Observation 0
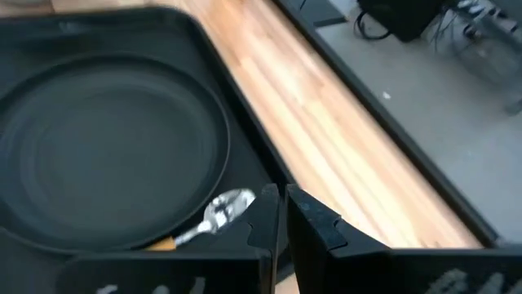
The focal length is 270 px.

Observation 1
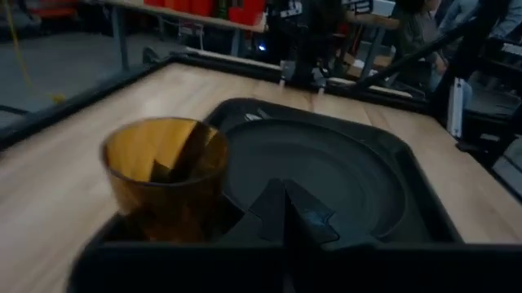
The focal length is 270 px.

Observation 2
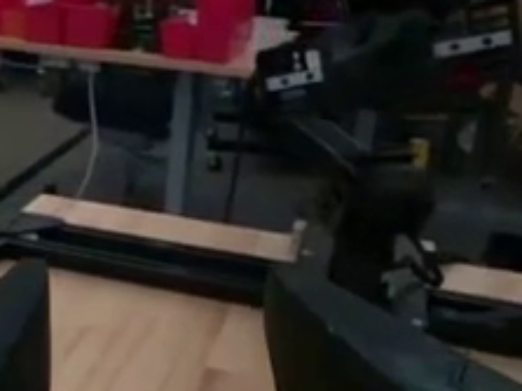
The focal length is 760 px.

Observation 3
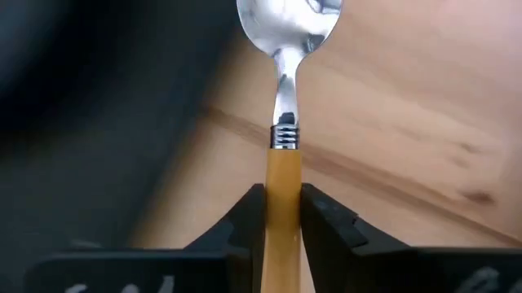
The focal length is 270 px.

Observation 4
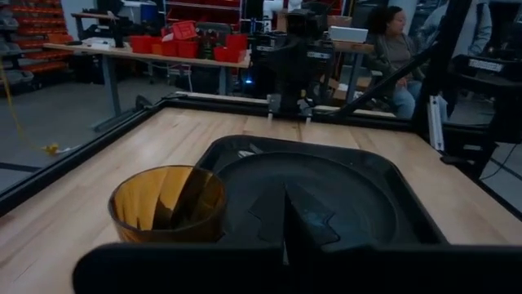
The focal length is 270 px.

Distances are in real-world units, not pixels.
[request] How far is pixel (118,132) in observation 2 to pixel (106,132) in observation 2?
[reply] Estimated: 9.4 cm.
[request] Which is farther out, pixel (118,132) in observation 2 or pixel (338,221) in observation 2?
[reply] Pixel (118,132) in observation 2.
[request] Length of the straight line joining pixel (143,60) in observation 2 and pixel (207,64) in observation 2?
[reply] 20.3 cm
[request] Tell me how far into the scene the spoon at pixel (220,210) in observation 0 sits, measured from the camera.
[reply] It's about 27.8 cm away.
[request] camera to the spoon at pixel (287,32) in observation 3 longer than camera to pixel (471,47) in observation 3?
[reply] No.
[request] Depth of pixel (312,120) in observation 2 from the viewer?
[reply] Its depth is about 60.8 cm.
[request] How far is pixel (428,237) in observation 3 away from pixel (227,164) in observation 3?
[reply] About 11.0 cm, straight-line.
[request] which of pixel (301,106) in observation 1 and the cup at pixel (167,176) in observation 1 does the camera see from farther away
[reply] Pixel (301,106) in observation 1, it's more distant.
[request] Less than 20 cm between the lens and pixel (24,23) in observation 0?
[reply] No.
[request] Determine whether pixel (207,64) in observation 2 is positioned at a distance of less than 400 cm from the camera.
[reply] Yes.
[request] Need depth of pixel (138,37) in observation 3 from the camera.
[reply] Looks like 13.9 cm.
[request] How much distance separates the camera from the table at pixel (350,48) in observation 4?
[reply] Looks like 233.5 cm.
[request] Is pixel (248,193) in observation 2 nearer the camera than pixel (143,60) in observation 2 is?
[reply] No.
